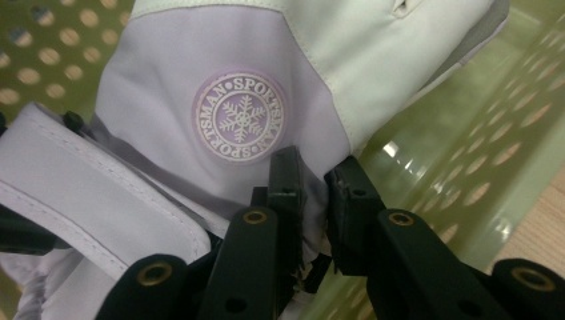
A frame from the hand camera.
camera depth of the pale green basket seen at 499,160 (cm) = 8.6
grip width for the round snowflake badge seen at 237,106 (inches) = 1.0
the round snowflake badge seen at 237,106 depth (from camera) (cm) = 8.3
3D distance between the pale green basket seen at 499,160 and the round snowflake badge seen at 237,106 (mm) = 79
